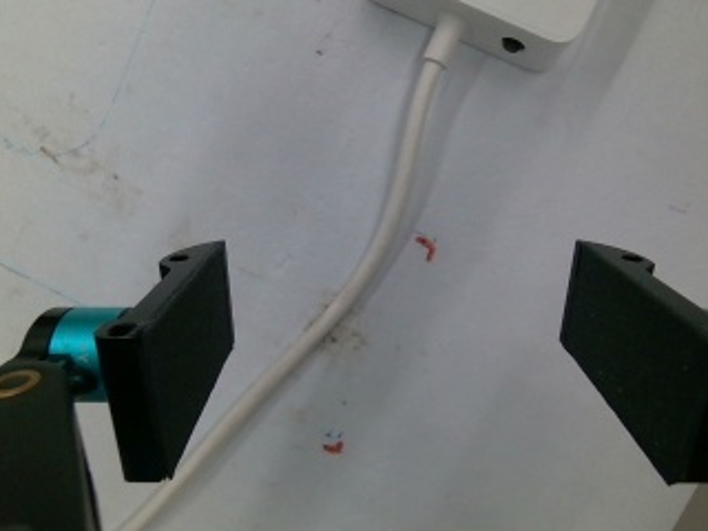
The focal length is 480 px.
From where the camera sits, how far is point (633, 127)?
19.1 cm

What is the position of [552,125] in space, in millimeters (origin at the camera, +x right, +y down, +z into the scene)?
(81, -57, 194)

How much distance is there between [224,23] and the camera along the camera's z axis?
0.668ft

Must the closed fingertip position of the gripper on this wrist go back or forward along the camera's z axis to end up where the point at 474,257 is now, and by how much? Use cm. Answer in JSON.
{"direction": "forward", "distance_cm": 9.0}

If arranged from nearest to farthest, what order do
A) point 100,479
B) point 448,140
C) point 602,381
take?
point 602,381, point 448,140, point 100,479

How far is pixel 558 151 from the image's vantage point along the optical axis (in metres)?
0.195

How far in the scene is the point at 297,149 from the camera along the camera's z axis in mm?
205

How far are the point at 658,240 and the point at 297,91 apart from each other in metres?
0.161

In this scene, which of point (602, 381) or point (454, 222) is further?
point (454, 222)

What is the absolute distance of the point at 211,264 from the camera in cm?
10.0

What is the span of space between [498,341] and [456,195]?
2.53 inches

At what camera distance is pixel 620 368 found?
90 mm

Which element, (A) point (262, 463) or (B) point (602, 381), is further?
(A) point (262, 463)

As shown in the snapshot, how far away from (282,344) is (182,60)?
0.130m

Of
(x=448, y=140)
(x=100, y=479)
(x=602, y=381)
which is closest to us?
(x=602, y=381)

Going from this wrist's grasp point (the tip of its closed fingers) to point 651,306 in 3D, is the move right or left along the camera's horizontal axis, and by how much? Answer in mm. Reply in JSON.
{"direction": "right", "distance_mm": 40}

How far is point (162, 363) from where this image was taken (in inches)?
3.01

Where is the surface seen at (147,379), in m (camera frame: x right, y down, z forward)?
(-0.031, 0.017, 0.072)

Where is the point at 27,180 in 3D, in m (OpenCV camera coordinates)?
(-0.148, -0.039, 0.217)

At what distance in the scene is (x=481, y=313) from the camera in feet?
0.665

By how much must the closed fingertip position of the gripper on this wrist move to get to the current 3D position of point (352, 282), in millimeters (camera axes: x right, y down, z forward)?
(-11, 5, 92)

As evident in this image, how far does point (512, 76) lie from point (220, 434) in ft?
0.650

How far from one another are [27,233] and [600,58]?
25.9 centimetres

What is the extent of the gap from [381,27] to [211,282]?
0.481 feet

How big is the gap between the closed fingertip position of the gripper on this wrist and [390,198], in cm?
9.2

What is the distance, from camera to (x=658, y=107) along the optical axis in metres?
0.190
